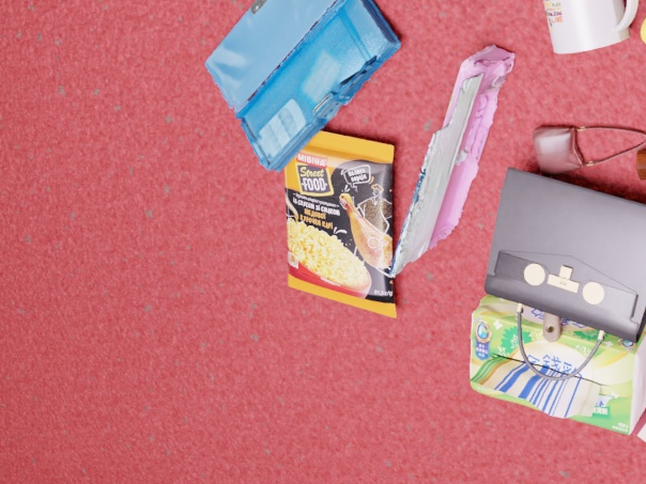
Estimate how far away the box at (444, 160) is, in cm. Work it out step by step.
Edge pixels: (489, 46), (416, 260)
Actual size ≈ 23.6 cm
Size in pixels = √((489 - 416)² + (260 - 46)²) = 226 px
Focal length ≈ 980 px
Depth = focal length · actual size / size in pixels = 980 · 23.6 / 226 = 102.3 cm
